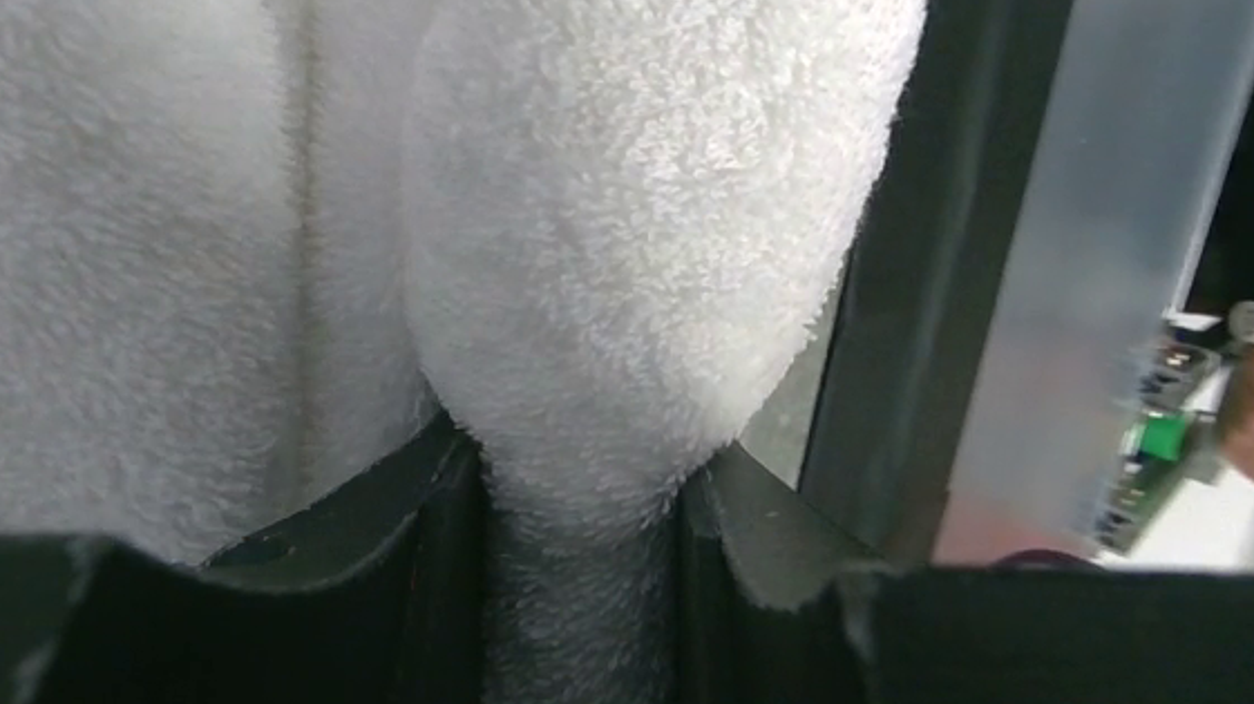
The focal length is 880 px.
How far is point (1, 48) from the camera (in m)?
0.090
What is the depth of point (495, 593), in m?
0.110
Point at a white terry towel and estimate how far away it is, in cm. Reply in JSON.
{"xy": [667, 52], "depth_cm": 9.0}
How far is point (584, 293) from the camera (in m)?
0.096
